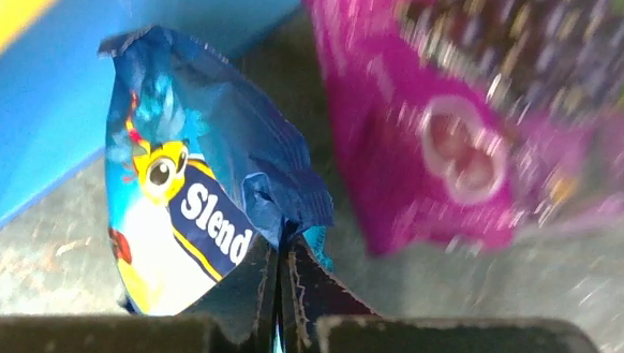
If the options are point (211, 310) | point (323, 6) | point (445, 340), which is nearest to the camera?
point (445, 340)

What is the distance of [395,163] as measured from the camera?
0.598ft

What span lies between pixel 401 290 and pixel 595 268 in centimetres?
9.1

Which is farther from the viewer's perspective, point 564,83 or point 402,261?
point 402,261

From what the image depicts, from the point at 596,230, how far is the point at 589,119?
0.265ft

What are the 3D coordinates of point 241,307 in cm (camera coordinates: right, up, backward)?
(-1.2, -2.3, -8.0)

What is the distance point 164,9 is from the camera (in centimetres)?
26.7

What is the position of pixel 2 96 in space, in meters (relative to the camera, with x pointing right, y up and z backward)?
(-0.218, 0.057, -0.313)

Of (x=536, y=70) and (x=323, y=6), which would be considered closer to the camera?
(x=536, y=70)

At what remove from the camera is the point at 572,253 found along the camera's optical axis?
224 mm

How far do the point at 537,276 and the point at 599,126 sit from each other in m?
0.094

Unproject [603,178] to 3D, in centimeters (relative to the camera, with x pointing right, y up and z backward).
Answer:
(10.0, -0.1, -16.5)

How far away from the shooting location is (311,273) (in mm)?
99

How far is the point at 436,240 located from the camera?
0.185m

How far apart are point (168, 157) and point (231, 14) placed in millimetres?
107

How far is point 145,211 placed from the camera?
0.640ft

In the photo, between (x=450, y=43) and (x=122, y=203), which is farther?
(x=122, y=203)

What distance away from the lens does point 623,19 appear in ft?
0.522

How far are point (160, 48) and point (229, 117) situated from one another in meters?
0.057

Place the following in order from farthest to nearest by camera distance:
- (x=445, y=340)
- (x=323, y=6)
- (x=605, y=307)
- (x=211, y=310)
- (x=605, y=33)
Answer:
(x=605, y=307)
(x=323, y=6)
(x=605, y=33)
(x=211, y=310)
(x=445, y=340)

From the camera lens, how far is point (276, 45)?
256 millimetres

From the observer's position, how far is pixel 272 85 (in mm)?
259

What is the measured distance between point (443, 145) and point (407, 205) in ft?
0.089
